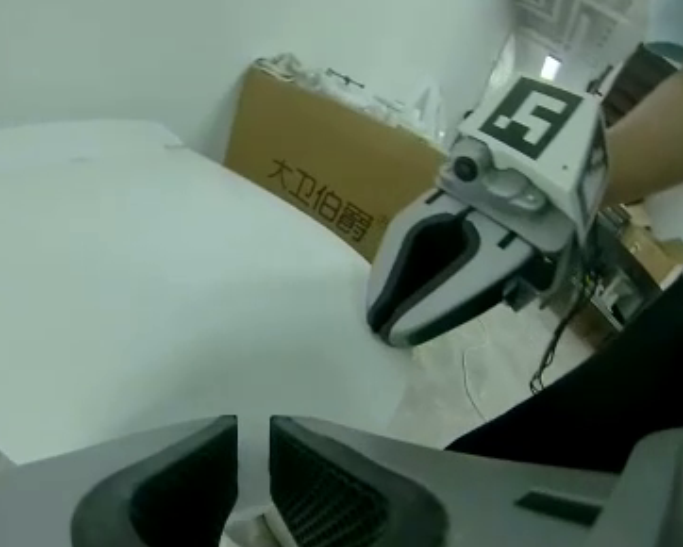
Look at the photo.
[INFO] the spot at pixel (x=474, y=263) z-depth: 17.5 cm
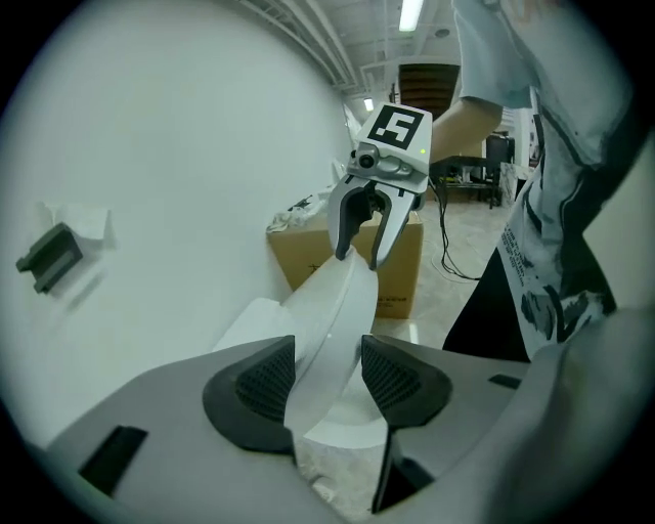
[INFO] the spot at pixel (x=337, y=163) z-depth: 189.8 cm
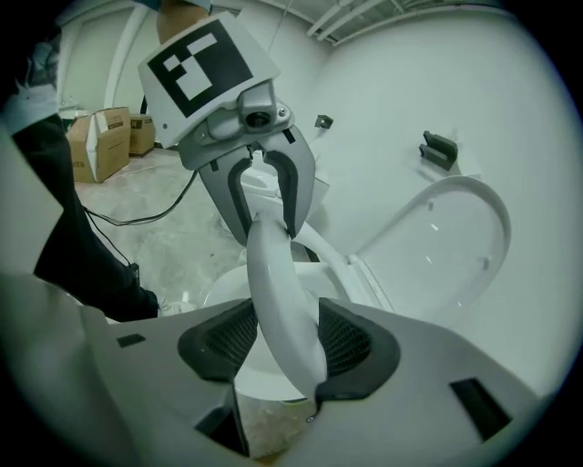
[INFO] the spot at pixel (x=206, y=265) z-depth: 70.8 cm
